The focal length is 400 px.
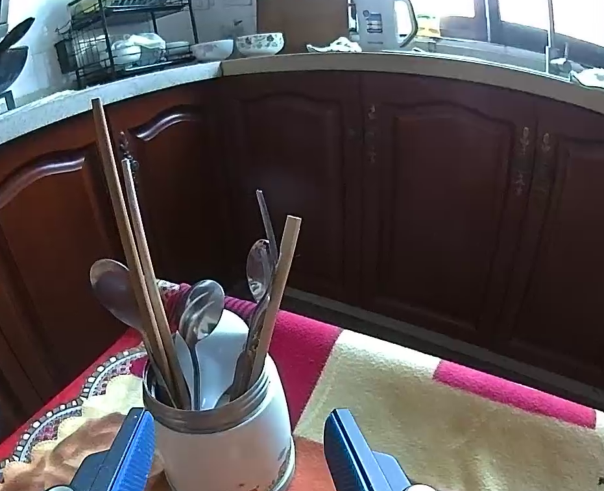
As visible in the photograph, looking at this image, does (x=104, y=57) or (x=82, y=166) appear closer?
(x=82, y=166)

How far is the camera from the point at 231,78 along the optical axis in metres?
1.043

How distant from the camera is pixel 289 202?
1152 millimetres

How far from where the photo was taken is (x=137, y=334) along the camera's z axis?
46.5cm

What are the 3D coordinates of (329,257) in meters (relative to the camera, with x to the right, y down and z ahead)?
(0.082, 0.033, 1.173)

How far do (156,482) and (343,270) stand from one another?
938 mm

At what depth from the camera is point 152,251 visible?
96.7 cm

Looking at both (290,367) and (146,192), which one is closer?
(290,367)

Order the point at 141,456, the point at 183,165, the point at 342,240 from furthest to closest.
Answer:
the point at 342,240, the point at 183,165, the point at 141,456

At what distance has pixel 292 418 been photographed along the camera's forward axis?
0.330 m

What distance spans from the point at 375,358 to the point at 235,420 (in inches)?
6.45

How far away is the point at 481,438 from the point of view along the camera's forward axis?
10.98 inches

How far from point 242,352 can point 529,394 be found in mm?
244

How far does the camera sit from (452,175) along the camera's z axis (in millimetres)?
889

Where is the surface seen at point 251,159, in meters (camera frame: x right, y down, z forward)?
(-0.139, -0.252, 1.139)

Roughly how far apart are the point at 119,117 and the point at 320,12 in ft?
3.074

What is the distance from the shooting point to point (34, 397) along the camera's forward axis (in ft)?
2.249

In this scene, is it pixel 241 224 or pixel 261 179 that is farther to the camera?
pixel 241 224

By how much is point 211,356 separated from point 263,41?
3.926 ft

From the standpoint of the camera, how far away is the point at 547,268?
0.842m

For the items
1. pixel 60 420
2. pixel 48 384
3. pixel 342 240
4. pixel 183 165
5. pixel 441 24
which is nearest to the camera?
pixel 60 420

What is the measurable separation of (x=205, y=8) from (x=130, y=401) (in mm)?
1719

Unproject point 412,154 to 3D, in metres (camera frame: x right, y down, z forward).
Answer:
(0.266, -0.221, 0.919)
